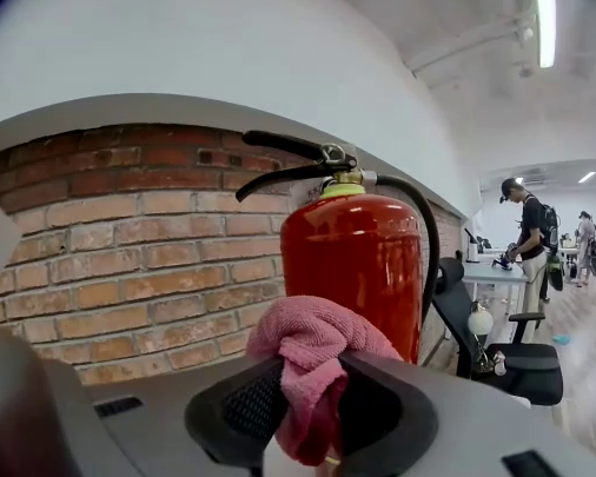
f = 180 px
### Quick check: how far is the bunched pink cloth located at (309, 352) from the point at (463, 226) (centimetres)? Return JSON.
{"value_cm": 325}

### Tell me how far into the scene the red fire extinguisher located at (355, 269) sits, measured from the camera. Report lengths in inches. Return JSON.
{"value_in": 5}

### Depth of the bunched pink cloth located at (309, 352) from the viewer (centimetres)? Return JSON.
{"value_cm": 8}

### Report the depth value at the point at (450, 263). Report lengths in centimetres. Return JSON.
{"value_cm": 83}

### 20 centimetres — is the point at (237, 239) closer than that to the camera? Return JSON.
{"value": false}

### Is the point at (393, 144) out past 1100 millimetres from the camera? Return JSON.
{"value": false}

